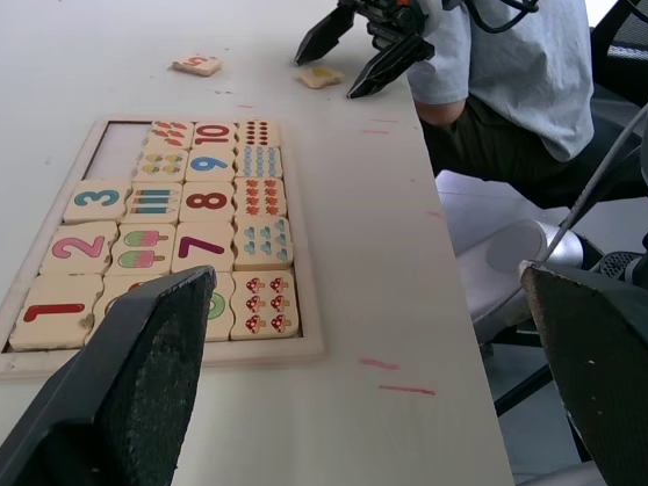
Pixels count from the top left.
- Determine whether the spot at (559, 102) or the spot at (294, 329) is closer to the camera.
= spot at (294, 329)
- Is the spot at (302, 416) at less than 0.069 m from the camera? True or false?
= False
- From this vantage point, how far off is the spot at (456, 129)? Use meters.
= 0.854
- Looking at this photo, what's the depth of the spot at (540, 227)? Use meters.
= 0.435
